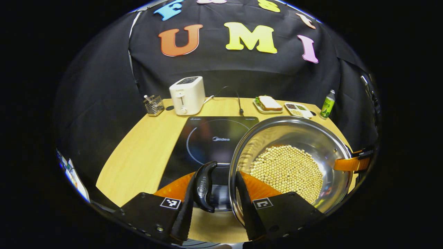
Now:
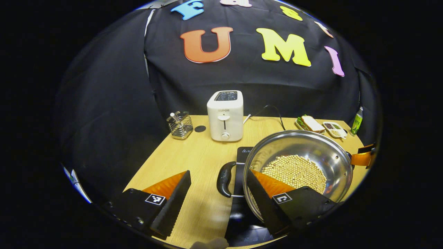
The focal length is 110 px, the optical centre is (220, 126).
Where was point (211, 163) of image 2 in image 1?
[170, 130]
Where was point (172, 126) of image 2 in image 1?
[147, 106]
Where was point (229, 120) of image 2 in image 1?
[185, 97]
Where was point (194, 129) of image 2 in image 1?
[165, 108]
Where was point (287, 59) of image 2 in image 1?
[251, 48]
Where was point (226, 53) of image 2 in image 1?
[195, 47]
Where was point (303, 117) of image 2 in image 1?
[260, 97]
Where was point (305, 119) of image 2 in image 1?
[262, 98]
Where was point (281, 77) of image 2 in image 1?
[244, 64]
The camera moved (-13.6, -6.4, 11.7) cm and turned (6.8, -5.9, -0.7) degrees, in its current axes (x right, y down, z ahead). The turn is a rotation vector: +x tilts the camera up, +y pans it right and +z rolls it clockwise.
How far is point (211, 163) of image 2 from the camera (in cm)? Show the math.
Same point in image 1: (170, 130)
Lens distortion: too large to triangulate
Depth by eye ≈ 32.5 cm
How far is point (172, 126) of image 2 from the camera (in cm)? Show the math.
Same point in image 1: (147, 106)
Lens distortion: too large to triangulate
Depth by eye ≈ 42.0 cm
